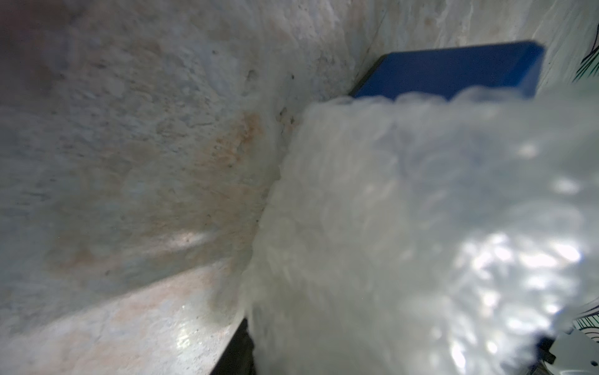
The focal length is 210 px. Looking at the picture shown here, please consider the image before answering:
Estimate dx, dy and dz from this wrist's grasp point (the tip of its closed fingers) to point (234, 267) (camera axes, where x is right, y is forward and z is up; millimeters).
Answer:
(-33, 17, 11)

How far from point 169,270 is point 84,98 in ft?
0.220

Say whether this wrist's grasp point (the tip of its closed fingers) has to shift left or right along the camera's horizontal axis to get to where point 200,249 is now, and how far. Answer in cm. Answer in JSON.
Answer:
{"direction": "left", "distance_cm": 4.5}

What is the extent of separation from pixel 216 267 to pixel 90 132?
0.237 feet

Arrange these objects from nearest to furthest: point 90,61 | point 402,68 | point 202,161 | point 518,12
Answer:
point 90,61
point 202,161
point 402,68
point 518,12

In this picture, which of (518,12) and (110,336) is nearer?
(110,336)

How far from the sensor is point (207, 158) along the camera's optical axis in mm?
86

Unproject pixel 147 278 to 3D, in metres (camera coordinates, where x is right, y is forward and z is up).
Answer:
(-0.064, 0.090, -0.036)

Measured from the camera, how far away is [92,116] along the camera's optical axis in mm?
64

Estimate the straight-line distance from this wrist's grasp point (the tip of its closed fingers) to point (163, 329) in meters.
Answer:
0.066

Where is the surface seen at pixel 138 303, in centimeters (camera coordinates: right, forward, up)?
(-6.9, 9.1, -4.6)

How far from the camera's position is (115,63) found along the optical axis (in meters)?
0.063

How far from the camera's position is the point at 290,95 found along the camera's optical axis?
0.315ft

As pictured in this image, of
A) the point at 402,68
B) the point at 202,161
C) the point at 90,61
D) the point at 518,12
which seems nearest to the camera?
the point at 90,61

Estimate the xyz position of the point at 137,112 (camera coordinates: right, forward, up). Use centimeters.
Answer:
(-5.3, 7.0, 2.4)

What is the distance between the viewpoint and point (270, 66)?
8.7 cm

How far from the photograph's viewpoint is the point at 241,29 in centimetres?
7.8

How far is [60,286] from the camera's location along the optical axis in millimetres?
74

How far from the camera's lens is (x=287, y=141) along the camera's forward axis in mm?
103

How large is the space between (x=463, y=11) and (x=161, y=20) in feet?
0.615

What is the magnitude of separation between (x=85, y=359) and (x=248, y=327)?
0.242ft

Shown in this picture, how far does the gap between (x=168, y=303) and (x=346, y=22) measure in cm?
14.9

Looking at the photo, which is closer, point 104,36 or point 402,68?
point 104,36

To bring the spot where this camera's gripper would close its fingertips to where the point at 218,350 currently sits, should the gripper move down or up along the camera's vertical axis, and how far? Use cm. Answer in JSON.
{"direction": "down", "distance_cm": 4.1}

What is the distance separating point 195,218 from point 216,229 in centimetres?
1.1

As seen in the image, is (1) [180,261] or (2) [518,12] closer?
(1) [180,261]

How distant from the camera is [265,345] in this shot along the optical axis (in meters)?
0.065
